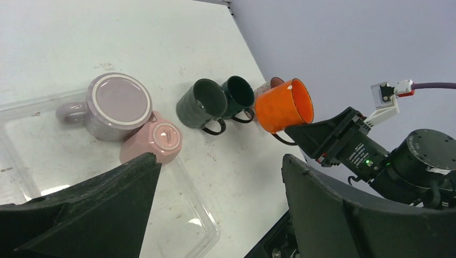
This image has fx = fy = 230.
Suppose the picture is reflected across a vertical line. Would the lilac mug @ column 115, row 105 then sit to the right or left of the dark grey mug @ column 200, row 102?
right
If the image were mirrored left-to-right, which side would the dark grey mug @ column 200, row 102 be on relative to the lilac mug @ column 115, row 105, left or right?
left
Coming at the pale pink mug @ column 156, row 141 from the side nearest the gripper: is that from the left or right in the image?
right
